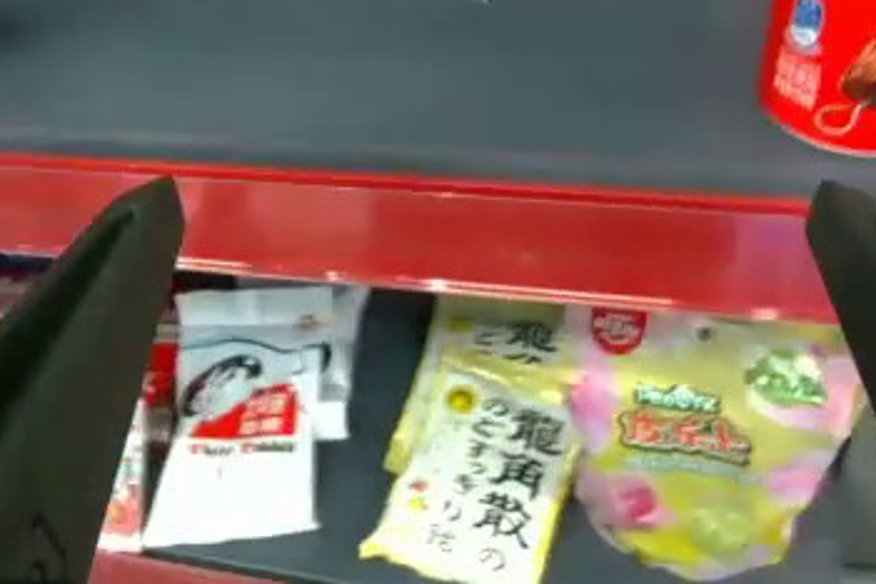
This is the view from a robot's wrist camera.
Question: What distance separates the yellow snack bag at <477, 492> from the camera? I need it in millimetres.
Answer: That's 610 millimetres.

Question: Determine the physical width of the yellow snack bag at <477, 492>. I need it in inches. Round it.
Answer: Something like 5 inches.

